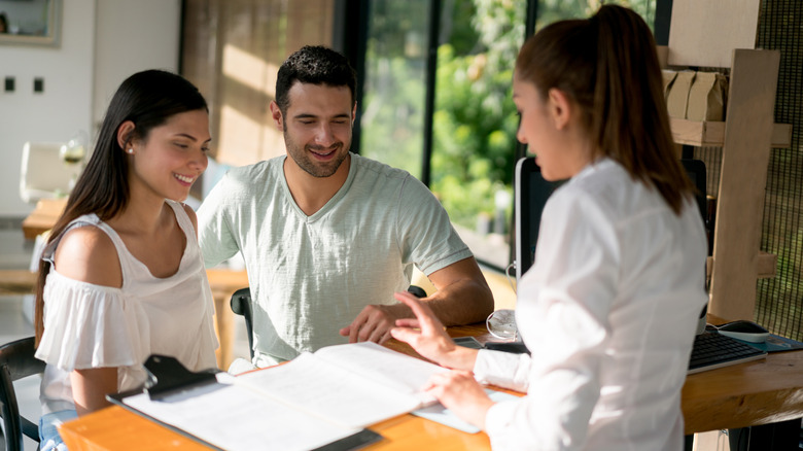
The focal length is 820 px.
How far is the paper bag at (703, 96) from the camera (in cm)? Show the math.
Endpoints: (704, 71), (704, 121)
Actual span ≈ 13.2 cm
Span in pixels = 121 - 71 = 50 px
Depth = focal length × actual span / span in pixels = 820 × 13.2 / 50 = 216.5 cm
